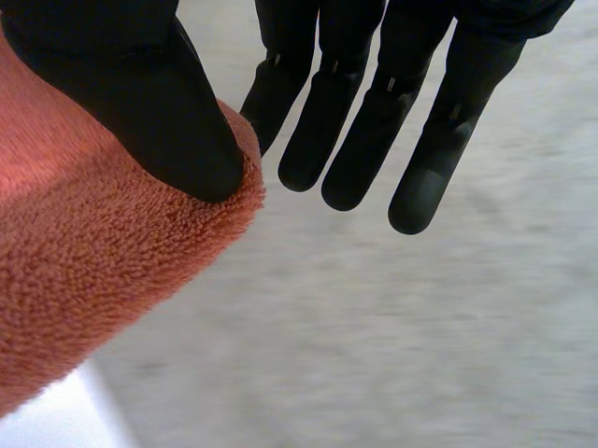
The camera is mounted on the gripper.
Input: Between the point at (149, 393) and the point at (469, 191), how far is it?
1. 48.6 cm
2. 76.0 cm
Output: 1
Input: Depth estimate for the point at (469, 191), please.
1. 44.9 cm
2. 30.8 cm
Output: 1
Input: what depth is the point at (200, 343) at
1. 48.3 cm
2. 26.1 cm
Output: 1
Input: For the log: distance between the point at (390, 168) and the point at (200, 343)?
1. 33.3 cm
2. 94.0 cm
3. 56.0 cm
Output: 1
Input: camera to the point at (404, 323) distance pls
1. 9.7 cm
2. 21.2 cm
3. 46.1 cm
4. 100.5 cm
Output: 3
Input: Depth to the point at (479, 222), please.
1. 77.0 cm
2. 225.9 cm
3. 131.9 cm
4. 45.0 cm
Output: 4
